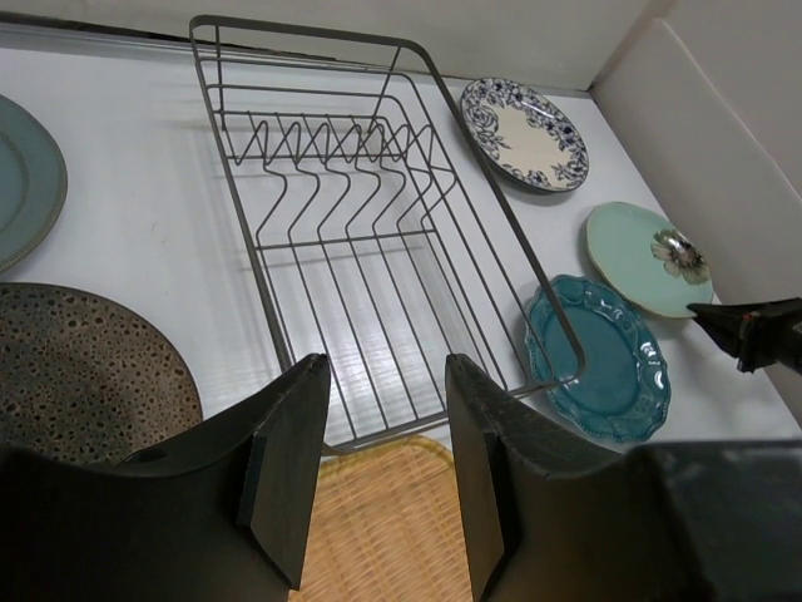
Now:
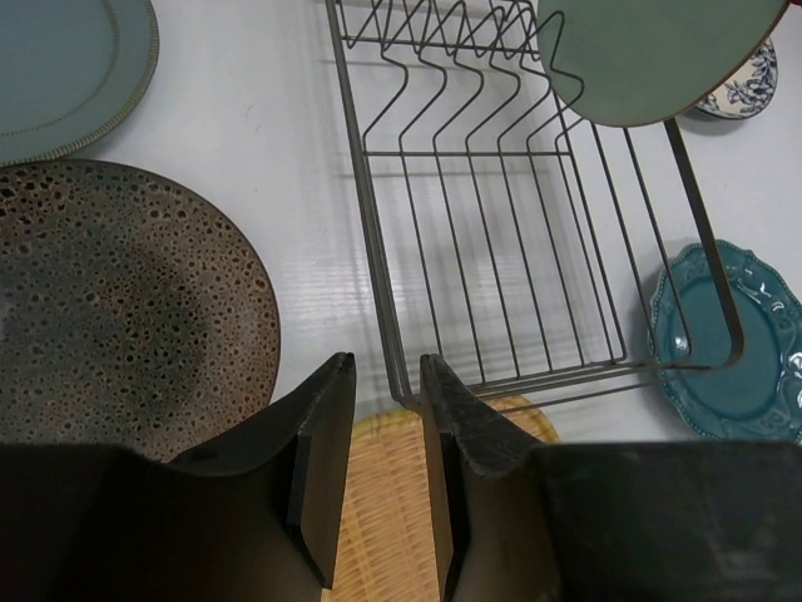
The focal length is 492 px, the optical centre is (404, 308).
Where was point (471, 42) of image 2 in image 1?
[340, 151]
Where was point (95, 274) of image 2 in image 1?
[15, 385]
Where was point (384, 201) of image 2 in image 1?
[281, 287]
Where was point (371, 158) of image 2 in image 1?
[265, 252]
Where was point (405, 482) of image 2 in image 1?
[331, 529]
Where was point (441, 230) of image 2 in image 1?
[334, 306]
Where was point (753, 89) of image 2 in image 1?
[573, 168]
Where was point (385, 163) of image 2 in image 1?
[278, 255]
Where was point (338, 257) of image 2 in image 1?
[247, 341]
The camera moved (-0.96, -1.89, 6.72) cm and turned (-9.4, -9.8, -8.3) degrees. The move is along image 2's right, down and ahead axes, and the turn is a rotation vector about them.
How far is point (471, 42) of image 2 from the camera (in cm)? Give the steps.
Match in image 1: (340, 151)
Lens distortion: small
Without the rotation = (340, 151) rotated by (9.4, 9.8, 8.3) degrees = (454, 55)
Parallax in x = 454 - 471 = -17 px
Pixels from centre = 454 - 404 = 50 px
Depth = (focal length * move right - pixels from centre * move ahead) / parallax = (492 * (-0.96) - 50 * 6.72) / (-17) = (-472.32 - 336) / (-17) = -808.32 / (-17) = 47.5 cm
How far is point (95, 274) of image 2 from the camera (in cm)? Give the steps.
Match in image 1: (15, 385)
Lens distortion: small
Without the rotation = (15, 385) rotated by (9.4, 9.8, 8.3) degrees = (137, 255)
Parallax in x = 137 - 95 = 42 px
Pixels from centre = 137 - 404 = -267 px
Depth = (focal length * move right - pixels from centre * move ahead) / parallax = (492 * (-0.96) - (-267) * 6.72) / 42 = (-472.32 - (-1794.24)) / 42 = 1321.92 / 42 = 31.5 cm
